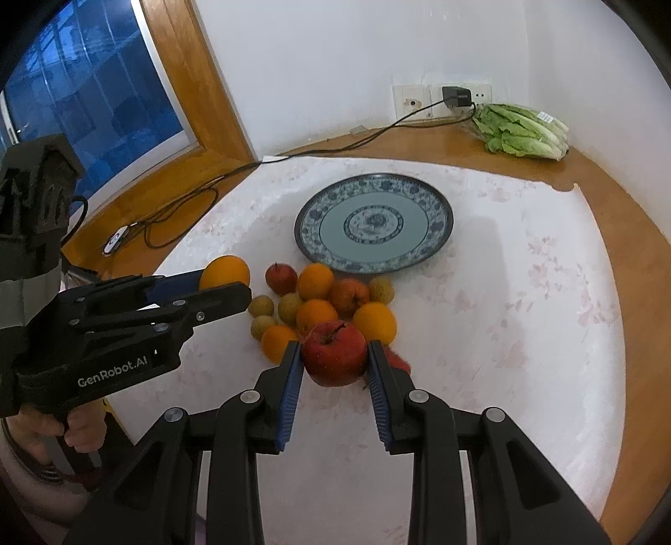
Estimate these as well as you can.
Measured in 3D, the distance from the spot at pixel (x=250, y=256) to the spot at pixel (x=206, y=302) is eighteen centimetres.
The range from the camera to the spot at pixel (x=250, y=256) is thirty centimetres.
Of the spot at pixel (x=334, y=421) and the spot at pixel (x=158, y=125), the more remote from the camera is the spot at pixel (x=158, y=125).
